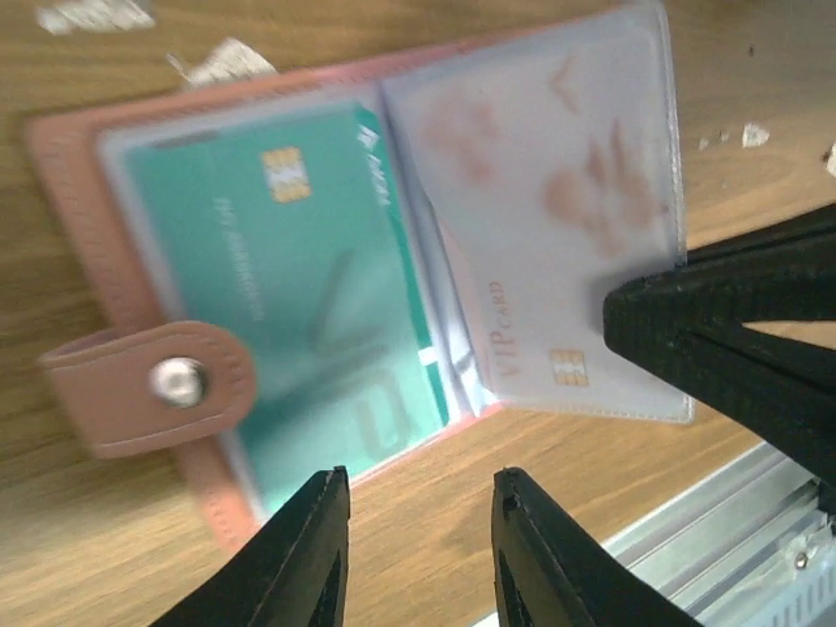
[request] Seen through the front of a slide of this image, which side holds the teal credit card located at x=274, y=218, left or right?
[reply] left
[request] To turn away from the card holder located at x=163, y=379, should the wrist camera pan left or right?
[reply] right
